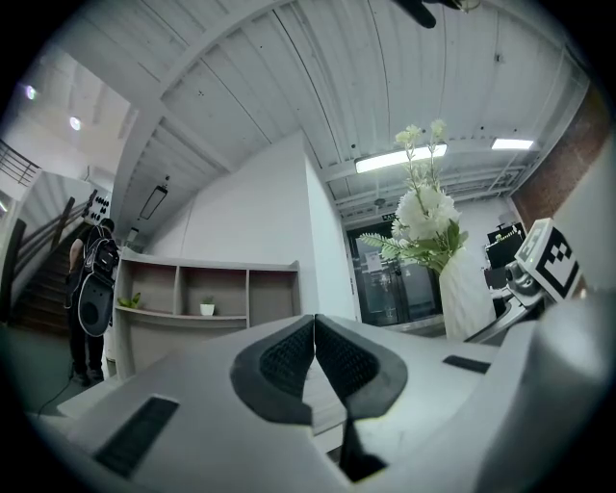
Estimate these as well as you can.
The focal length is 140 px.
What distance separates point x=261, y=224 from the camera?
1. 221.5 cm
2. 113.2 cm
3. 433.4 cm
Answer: 2
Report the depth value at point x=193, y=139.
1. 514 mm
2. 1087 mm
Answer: 2
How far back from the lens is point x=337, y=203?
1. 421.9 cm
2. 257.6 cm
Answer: 2
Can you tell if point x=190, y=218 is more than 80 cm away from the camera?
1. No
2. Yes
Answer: 2
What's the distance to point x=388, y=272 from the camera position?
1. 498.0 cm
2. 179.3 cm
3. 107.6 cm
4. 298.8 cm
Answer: 4
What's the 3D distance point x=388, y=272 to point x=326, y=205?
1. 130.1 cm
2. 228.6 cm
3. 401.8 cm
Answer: 2
